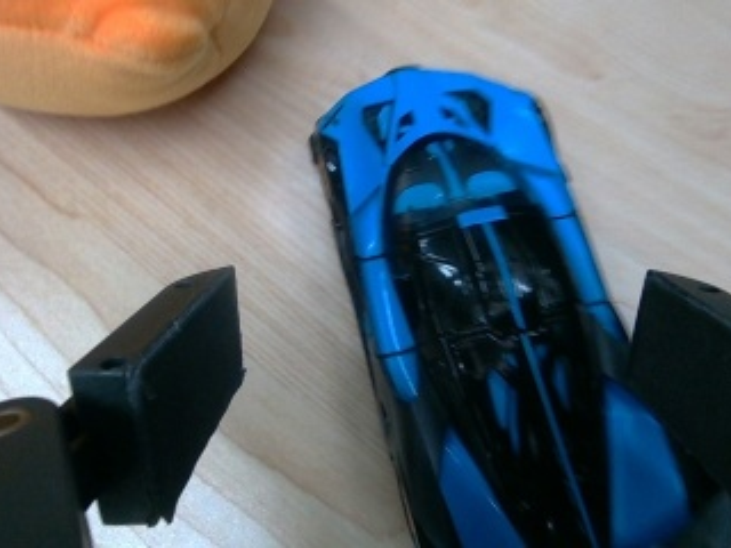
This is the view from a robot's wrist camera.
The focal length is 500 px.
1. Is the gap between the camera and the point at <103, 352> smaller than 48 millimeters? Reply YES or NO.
NO
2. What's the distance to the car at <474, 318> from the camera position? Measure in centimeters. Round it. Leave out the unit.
12
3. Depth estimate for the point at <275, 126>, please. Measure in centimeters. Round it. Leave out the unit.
16
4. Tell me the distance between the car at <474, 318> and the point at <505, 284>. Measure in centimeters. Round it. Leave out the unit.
1
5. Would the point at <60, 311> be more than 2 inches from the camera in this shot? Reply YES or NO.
YES
